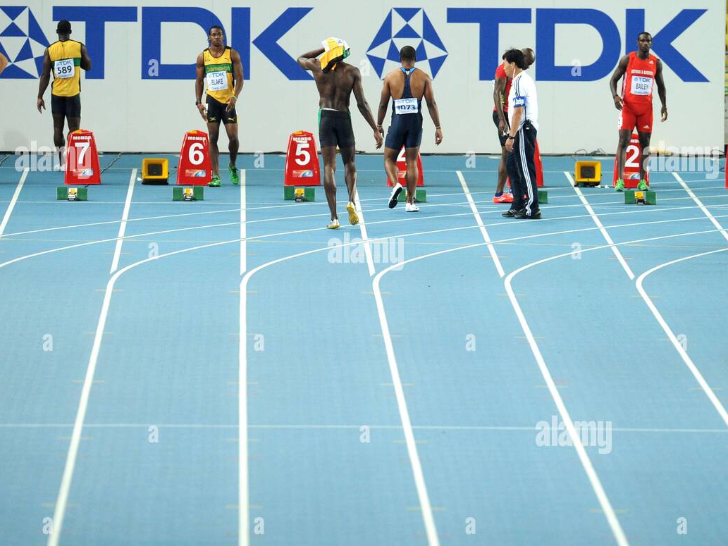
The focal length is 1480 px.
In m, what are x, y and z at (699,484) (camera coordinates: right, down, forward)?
(1.85, 1.17, 8.13)

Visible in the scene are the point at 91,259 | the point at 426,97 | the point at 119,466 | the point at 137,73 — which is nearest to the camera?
the point at 119,466

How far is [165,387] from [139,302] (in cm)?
212

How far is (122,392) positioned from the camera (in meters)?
9.53

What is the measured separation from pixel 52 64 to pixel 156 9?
3086 millimetres

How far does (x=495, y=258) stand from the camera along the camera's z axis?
1369 cm

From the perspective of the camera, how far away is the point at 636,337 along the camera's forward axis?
10947 mm

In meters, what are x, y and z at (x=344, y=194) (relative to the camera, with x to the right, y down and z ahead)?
(-0.23, -0.96, 18.07)

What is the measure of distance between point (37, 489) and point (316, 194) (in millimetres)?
10644

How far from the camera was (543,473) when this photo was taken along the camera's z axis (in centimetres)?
829

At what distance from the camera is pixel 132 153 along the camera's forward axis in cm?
2200

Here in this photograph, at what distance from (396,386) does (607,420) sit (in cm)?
144

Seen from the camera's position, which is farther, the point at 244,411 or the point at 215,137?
the point at 215,137

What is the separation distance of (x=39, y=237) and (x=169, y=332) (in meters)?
4.23

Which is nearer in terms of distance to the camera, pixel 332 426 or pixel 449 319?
pixel 332 426

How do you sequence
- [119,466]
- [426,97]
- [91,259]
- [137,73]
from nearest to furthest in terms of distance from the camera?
[119,466]
[91,259]
[426,97]
[137,73]

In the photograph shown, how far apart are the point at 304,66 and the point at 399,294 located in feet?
13.2

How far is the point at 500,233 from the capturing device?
15182mm

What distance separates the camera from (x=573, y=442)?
28.7ft

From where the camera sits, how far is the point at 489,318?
11.4 meters

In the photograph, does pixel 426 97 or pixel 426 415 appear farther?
pixel 426 97

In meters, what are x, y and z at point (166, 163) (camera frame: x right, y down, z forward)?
(-2.52, -1.41, 18.91)

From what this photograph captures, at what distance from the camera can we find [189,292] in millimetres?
12016
